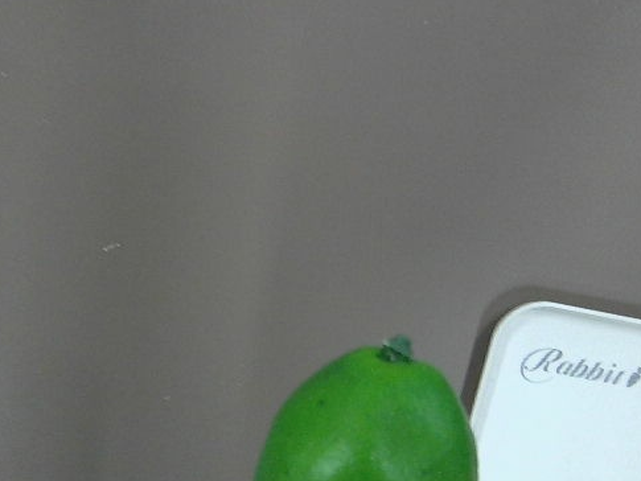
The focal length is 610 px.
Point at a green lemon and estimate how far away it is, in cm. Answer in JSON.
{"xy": [368, 471], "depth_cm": 13.1}
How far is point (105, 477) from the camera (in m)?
0.464
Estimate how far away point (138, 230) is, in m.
0.430
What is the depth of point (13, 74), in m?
0.411
